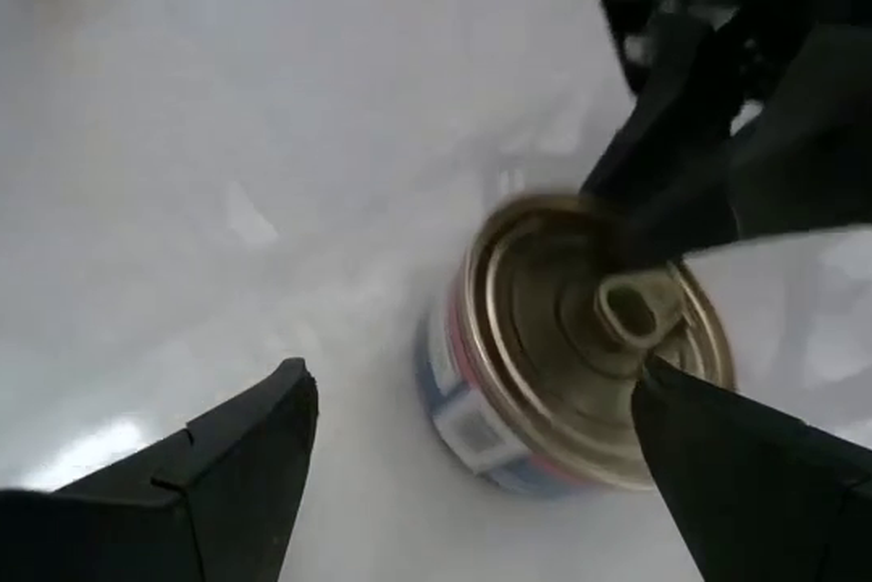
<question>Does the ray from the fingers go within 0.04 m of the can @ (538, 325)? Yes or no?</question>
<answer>yes</answer>
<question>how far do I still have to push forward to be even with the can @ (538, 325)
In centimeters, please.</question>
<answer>about 3.7 cm</answer>
